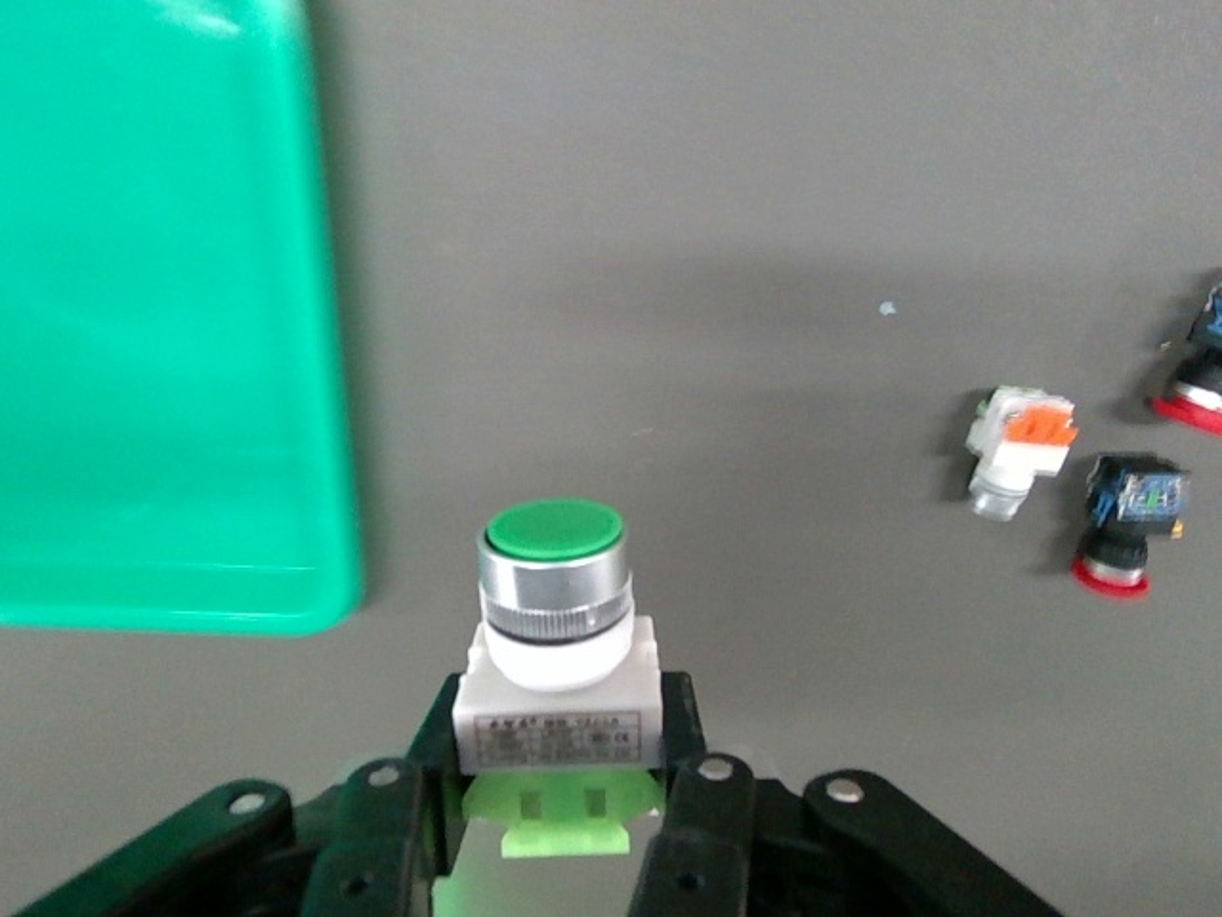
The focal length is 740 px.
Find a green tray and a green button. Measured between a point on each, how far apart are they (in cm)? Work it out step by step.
Green tray: at (176, 476), depth ≈ 38.7 cm
Green button: at (545, 530), depth ≈ 13.5 cm
Offset in the image plane ≈ 21.9 cm
Depth offset = 38.7 - 13.5 = 25.2 cm
Total distance = √(offset in the image plane² + depth offset²) = √(21.9² + 25.2²) = 33.4 cm
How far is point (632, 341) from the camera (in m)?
0.362
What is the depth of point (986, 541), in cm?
42.4
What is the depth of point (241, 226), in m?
0.330
